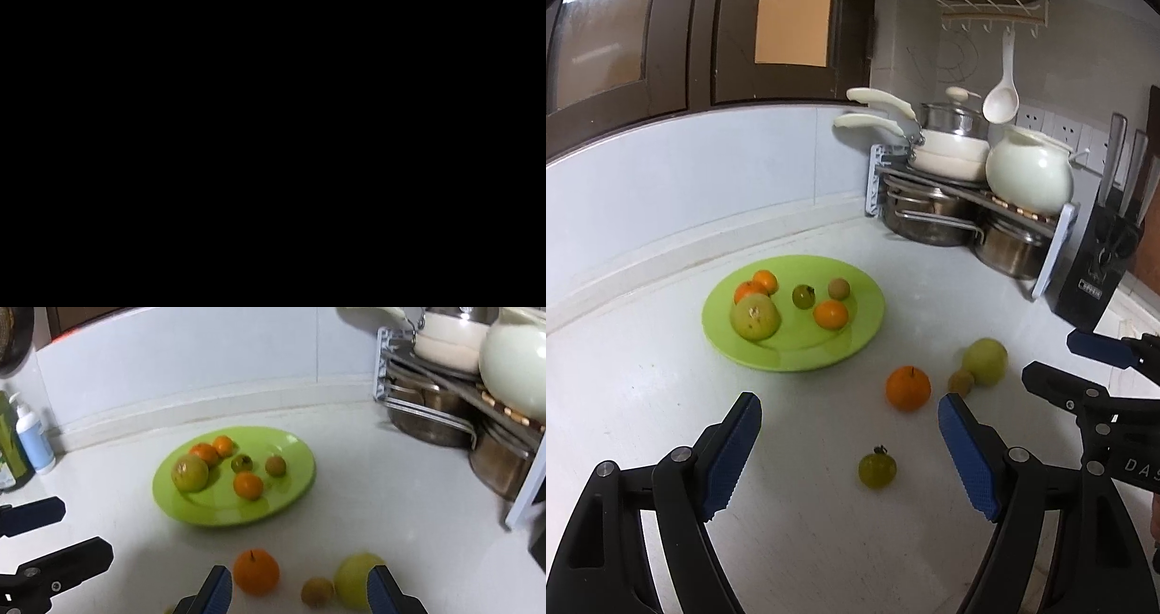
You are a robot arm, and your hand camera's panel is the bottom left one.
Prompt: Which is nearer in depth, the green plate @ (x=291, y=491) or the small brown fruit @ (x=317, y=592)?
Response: the small brown fruit

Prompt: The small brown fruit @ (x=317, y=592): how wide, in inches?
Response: Probably around 1.1 inches.

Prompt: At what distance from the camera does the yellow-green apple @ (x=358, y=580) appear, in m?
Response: About 0.213 meters from the camera.

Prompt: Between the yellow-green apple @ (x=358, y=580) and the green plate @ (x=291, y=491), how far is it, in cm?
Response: About 14.7 centimeters.

